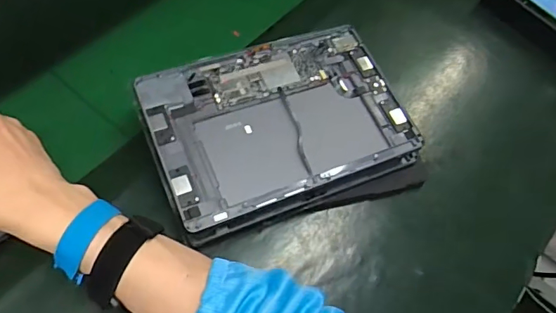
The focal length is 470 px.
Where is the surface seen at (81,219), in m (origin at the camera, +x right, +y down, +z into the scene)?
(-0.136, 0.043, 0.326)

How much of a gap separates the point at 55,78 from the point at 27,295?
9.32 inches

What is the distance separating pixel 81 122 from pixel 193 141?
137 millimetres

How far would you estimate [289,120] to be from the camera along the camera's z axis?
1.566 feet

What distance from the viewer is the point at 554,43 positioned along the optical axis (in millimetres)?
749

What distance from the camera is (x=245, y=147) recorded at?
0.455 metres

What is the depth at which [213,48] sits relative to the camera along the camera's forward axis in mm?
575

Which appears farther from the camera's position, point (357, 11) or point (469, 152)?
point (357, 11)

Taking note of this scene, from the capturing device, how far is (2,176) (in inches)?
13.00

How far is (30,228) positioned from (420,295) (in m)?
0.356

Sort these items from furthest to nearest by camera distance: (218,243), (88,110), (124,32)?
1. (124,32)
2. (88,110)
3. (218,243)

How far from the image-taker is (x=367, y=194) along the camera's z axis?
19.20 inches

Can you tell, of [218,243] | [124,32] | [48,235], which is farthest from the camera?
[124,32]

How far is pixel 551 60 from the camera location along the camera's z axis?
2.470ft

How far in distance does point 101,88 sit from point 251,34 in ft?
0.635

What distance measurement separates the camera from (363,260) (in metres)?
0.469

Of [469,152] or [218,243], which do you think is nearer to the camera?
[218,243]

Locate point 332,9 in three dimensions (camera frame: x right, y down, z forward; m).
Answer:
(0.073, -0.198, 0.620)

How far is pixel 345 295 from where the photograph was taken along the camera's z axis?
0.456 meters

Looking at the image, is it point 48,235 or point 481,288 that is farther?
point 481,288

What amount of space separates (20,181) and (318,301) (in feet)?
0.744

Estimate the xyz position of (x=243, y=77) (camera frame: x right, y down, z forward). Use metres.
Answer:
(-0.036, -0.084, 0.486)

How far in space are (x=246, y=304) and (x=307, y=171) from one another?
0.509 ft
